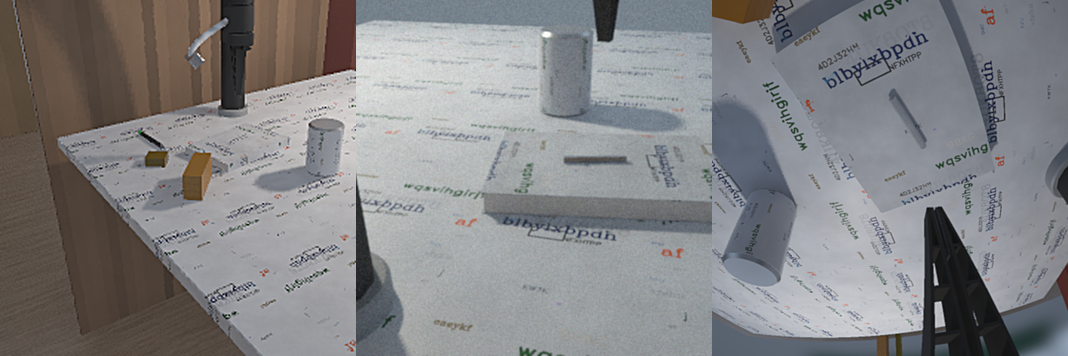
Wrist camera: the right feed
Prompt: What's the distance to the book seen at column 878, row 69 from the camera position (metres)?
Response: 0.195 metres

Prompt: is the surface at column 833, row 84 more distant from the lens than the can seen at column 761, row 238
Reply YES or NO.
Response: NO

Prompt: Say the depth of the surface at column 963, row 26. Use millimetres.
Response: 191 millimetres

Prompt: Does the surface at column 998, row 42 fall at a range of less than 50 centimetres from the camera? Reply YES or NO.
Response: YES

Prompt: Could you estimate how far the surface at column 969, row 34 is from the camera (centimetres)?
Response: 19.7 centimetres

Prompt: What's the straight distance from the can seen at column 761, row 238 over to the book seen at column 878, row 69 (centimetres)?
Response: 20.9 centimetres

